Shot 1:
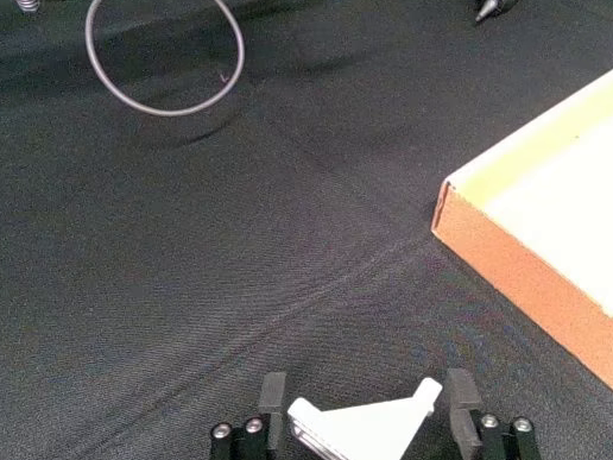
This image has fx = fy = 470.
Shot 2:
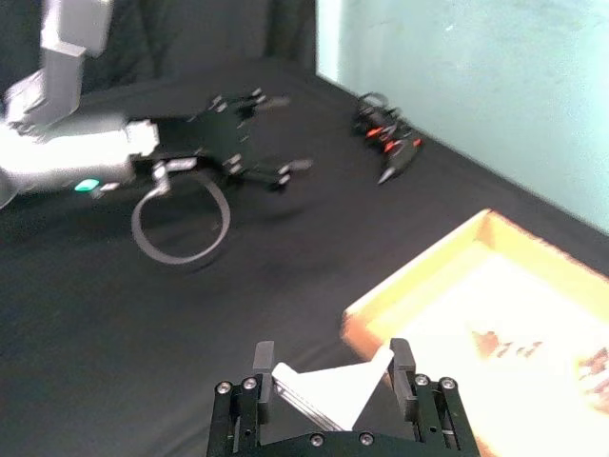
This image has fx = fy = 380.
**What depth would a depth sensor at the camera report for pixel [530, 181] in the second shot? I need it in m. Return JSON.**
{"result_m": 0.748}

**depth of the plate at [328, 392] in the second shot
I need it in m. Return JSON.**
{"result_m": 0.145}

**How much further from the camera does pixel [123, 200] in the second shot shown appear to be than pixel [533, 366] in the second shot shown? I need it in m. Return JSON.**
{"result_m": 0.125}

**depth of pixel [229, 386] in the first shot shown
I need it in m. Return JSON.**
{"result_m": 0.200}

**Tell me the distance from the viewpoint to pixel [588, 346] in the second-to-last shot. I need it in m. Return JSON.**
{"result_m": 0.194}

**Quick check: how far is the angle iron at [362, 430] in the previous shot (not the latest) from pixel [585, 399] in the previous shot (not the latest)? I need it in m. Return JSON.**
{"result_m": 0.108}

